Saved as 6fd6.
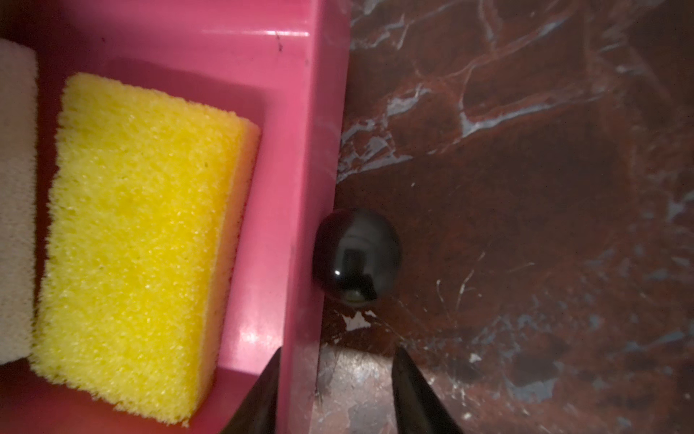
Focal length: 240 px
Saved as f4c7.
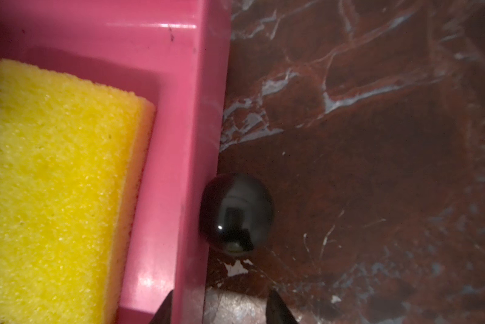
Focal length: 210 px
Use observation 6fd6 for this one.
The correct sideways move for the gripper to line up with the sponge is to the left.
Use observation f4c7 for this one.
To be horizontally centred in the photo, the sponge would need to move right.
